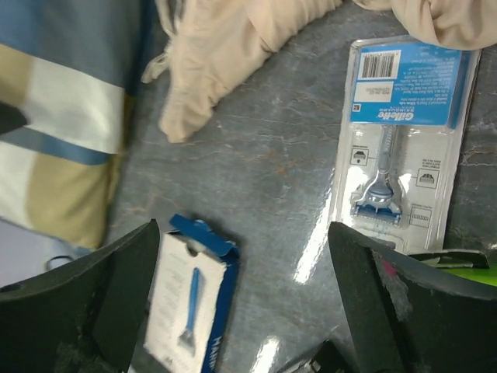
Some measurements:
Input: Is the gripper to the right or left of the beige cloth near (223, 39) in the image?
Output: right
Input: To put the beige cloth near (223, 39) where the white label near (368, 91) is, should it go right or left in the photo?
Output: right
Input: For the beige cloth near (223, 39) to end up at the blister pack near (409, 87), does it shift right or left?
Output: right
